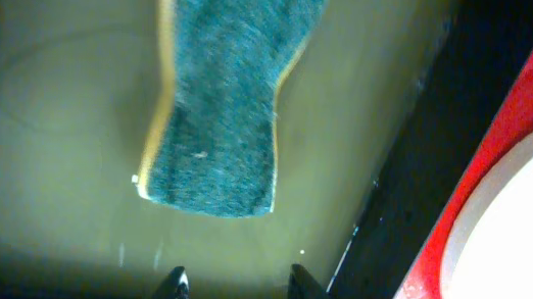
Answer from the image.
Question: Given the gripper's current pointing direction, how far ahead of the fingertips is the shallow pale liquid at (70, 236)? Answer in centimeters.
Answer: 5.0

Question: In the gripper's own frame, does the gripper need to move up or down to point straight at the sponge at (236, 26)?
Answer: up

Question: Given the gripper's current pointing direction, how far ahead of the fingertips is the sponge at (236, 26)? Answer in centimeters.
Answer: 4.3

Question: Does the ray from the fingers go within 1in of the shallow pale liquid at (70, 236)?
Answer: no

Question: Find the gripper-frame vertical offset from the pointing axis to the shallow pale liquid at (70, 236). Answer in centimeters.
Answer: down 2.3

